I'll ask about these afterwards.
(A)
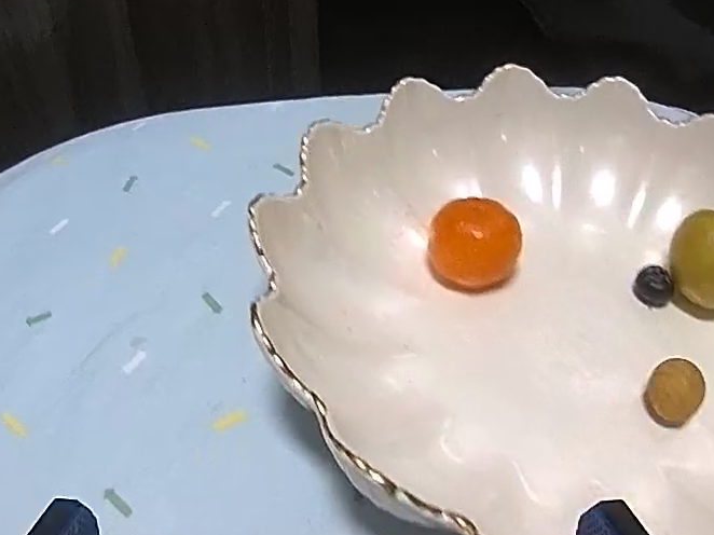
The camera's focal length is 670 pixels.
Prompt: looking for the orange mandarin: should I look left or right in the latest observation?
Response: Right

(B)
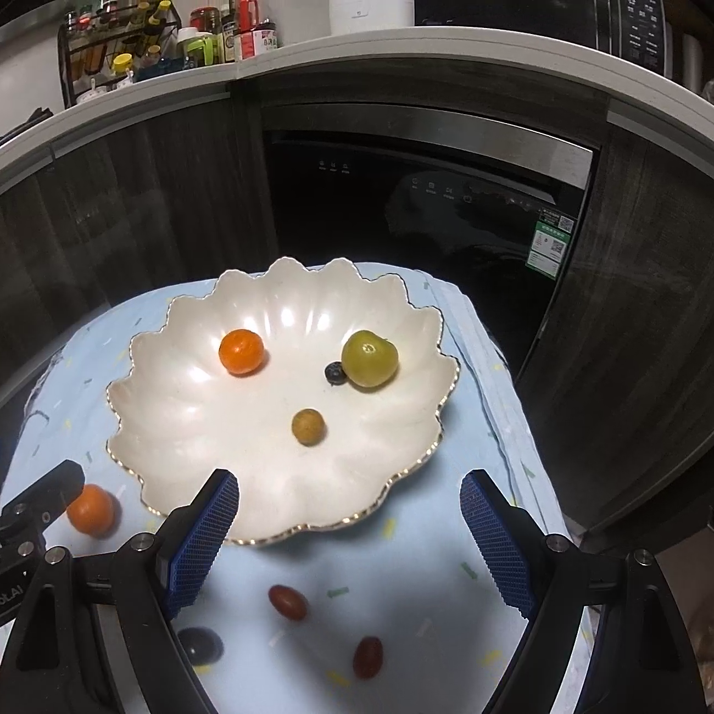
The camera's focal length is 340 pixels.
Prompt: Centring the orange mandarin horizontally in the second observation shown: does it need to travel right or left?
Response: Right

